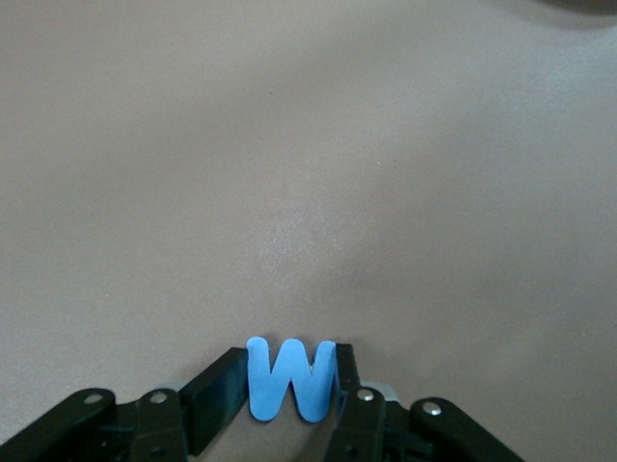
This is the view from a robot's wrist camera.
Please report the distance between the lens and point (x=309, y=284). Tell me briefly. Point (x=309, y=284) lies at roughly 170 mm from the camera.
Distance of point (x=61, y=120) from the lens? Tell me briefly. The camera sees point (x=61, y=120) at a depth of 180 mm.
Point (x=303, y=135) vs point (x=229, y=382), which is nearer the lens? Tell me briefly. Between point (x=303, y=135) and point (x=229, y=382), the one closer to the camera is point (x=229, y=382).
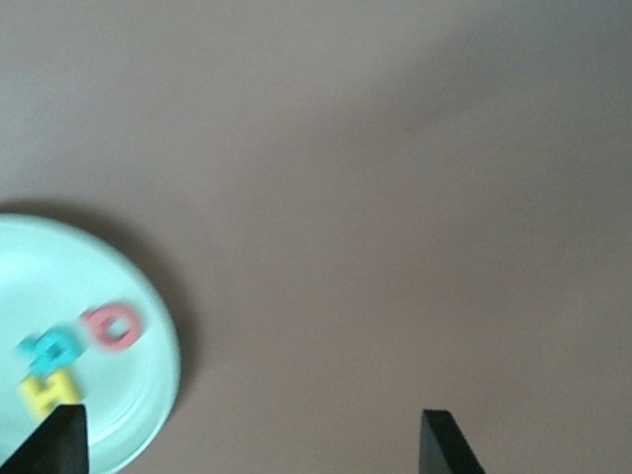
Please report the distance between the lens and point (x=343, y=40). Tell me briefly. Point (x=343, y=40) lies at roughly 339 mm from the camera.
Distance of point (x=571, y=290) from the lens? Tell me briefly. The camera sees point (x=571, y=290) at a depth of 416 mm.
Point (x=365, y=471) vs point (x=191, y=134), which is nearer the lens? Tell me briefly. Between point (x=365, y=471) and point (x=191, y=134), the one closer to the camera is point (x=191, y=134).
